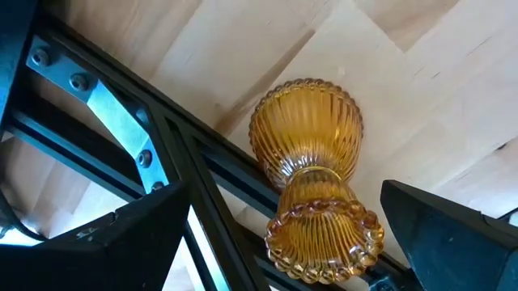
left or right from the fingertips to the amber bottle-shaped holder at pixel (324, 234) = Right
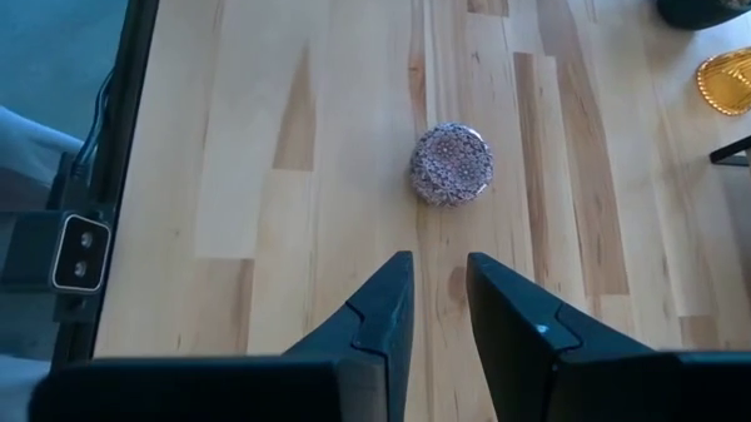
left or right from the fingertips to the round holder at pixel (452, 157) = Right
